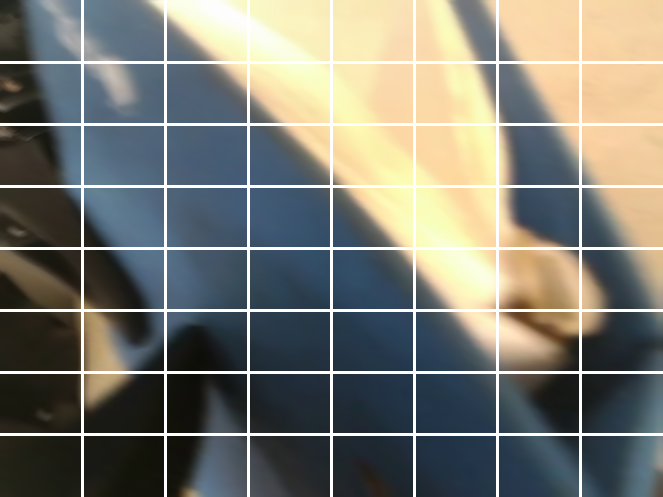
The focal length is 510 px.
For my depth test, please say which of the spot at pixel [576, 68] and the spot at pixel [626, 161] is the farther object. spot at pixel [576, 68]
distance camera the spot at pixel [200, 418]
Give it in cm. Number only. 7.9
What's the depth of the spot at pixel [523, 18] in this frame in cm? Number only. 22.9
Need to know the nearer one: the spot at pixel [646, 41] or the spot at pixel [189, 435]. spot at pixel [189, 435]
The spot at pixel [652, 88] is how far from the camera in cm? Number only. 17.1
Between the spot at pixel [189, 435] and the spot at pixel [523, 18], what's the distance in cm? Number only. 22.5
